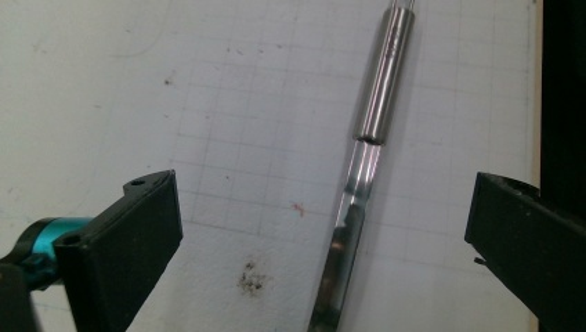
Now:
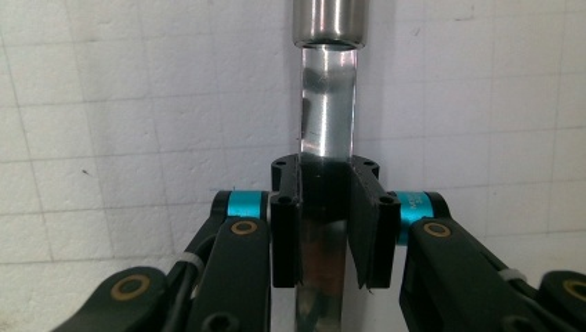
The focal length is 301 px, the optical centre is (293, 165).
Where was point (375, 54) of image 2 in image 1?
[390, 151]
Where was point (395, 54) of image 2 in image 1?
[401, 154]
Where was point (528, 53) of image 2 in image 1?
[472, 167]
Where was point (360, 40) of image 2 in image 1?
[383, 142]
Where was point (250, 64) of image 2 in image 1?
[326, 143]
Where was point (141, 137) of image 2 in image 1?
[262, 166]
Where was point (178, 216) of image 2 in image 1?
[267, 213]
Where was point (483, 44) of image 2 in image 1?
[447, 158]
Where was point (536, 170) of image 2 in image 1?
hidden
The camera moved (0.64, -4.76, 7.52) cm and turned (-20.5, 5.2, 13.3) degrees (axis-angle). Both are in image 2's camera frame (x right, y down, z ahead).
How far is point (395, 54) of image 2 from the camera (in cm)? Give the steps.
In image 1: (401, 154)
Lens distortion: small
Corrected for the turn = (401, 154) rotated by (20.5, -5.2, -13.3) degrees = (361, 19)
Parallax in y = 19 - 54 = -35 px
Pixels from centre = 19 - 165 = -146 px
Depth = (focal length * move down - pixels from centre * move ahead) / parallax = (301 * (-4.76) - (-146) * 7.52) / (-35) = (-1432.76 - (-1097.92)) / (-35) = -334.84 / (-35) = 9.6 cm
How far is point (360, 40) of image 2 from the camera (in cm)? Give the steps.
In image 1: (383, 142)
Lens distortion: small
Corrected for the turn = (383, 142) rotated by (20.5, -5.2, -13.3) degrees = (340, 9)
Parallax in y = 9 - 40 = -31 px
Pixels from centre = 9 - 165 = -156 px
Depth = (focal length * move down - pixels from centre * move ahead) / parallax = (301 * (-4.76) - (-156) * 7.52) / (-31) = (-1432.76 - (-1173.12)) / (-31) = -259.64 / (-31) = 8.4 cm
